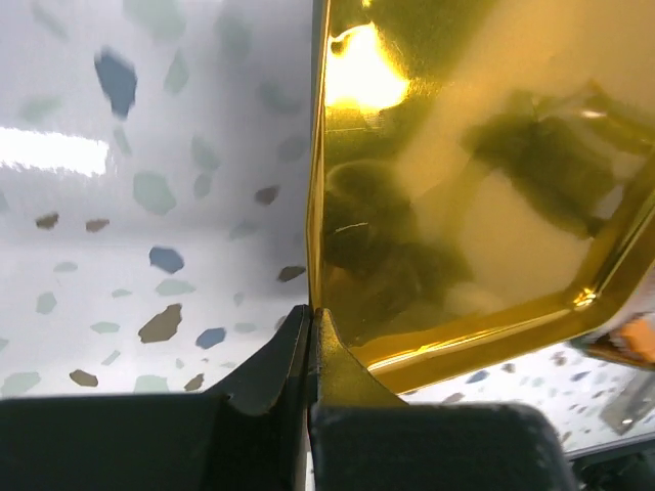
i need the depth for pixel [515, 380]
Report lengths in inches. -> Estimated at 13.1 inches.
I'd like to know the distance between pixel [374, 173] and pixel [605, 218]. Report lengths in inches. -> Roughly 6.3 inches.
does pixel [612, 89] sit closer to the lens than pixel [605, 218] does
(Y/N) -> Y
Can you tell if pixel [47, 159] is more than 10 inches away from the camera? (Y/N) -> N
